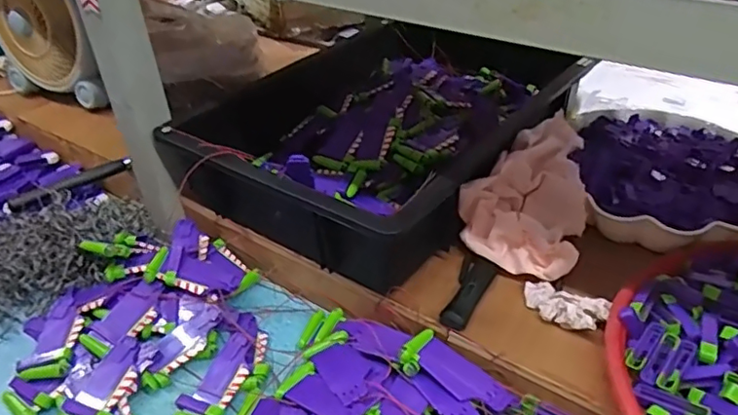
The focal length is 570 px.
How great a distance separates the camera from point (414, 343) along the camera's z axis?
1.548 feet

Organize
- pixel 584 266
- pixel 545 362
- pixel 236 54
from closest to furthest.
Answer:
pixel 545 362, pixel 584 266, pixel 236 54

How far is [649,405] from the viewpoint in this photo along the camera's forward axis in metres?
0.385

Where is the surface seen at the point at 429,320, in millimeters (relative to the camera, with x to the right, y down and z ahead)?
(53, 98, 490)

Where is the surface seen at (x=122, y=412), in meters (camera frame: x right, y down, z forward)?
(-0.209, 0.173, 0.480)

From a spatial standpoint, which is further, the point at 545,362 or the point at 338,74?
the point at 338,74

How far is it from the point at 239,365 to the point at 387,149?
10.93 inches

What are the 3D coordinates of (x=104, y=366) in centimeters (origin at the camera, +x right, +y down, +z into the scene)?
(-23.4, 14.1, 50.3)

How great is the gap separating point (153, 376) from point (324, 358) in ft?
0.509

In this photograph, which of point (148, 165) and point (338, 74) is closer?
point (148, 165)

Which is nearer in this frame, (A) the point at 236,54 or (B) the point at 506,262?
(B) the point at 506,262

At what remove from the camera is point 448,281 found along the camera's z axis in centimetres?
52.7

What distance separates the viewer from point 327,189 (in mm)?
592

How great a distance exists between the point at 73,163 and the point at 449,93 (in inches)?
20.63

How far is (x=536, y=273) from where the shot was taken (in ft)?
1.645

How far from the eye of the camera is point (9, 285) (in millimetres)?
596

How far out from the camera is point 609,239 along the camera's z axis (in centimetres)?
54.9

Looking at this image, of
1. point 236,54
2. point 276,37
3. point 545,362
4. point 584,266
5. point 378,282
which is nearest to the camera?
point 545,362

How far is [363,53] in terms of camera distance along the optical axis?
2.594ft

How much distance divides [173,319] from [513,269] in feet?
1.071

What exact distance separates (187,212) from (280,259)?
150mm

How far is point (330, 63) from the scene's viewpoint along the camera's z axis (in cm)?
73.3

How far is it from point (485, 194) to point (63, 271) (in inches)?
17.48
